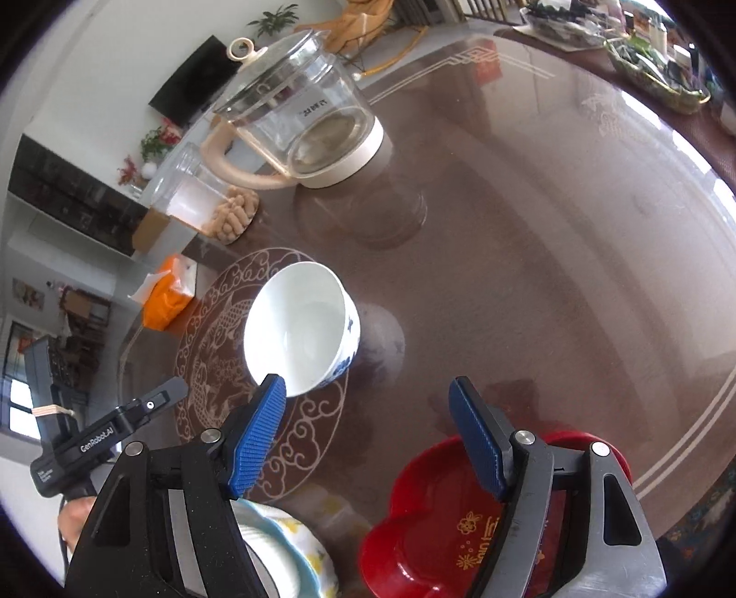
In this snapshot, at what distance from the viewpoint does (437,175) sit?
26.8cm

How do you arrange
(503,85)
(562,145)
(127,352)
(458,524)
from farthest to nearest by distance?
(127,352) > (503,85) > (562,145) > (458,524)

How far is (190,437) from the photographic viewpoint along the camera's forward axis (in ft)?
1.111

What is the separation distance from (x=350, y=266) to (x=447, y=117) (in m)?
0.230

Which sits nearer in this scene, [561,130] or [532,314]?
[532,314]

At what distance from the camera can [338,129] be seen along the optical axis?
0.946 feet

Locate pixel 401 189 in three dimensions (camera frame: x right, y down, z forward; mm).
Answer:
(40, -123, 285)

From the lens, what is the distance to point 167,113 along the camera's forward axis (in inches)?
66.41

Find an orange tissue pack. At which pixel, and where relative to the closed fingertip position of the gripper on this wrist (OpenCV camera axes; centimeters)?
(167, 295), offset (-35.1, -5.4, 28.9)

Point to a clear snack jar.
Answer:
[207,198]

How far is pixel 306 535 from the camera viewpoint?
186mm

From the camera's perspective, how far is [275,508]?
215 millimetres

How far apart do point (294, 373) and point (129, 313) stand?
3300 mm

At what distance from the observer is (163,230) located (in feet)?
7.476

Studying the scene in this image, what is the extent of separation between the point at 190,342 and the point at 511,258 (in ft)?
1.504

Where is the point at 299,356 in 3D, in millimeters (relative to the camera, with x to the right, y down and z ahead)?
(-59, 47, 253)

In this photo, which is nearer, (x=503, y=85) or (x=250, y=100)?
(x=250, y=100)

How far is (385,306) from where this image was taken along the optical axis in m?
0.251

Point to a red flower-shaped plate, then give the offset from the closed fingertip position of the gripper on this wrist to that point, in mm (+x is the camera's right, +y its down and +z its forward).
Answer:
[433,529], offset (47, 121, 19)

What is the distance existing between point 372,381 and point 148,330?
594 mm
